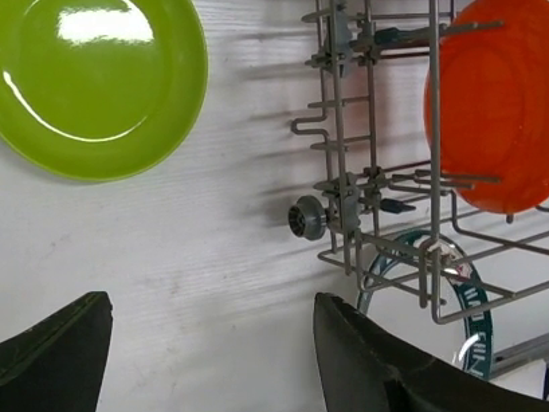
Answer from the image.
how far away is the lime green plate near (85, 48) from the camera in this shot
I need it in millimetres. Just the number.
331
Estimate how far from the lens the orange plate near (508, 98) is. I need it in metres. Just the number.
0.351
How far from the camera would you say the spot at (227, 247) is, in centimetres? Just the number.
41.0
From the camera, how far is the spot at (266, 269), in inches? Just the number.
17.0
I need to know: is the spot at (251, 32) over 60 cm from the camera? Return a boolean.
false
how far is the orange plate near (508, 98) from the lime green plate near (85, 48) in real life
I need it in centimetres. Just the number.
27.0
